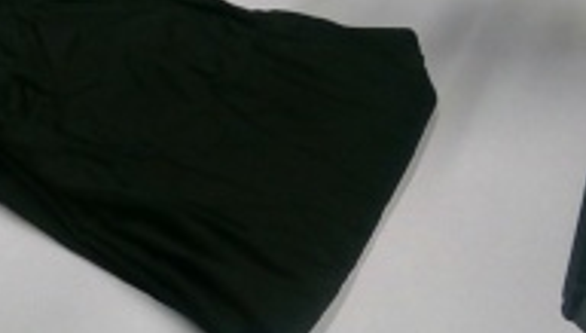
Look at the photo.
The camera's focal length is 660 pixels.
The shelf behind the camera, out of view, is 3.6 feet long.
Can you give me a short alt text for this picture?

Dark fabric lying on a pale surface

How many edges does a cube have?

Twelve edges

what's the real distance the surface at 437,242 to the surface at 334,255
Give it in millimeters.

58 millimetres or so.

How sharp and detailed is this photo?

It is low in resolution and a bit blurry, with little detail visible in the darkest areas.

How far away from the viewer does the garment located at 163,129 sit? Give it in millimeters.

That's 322 millimetres.

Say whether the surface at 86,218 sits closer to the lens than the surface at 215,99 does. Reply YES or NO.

YES

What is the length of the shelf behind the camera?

The shelf behind the camera is 3.6 feet long.

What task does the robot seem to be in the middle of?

Handling or folding fabric

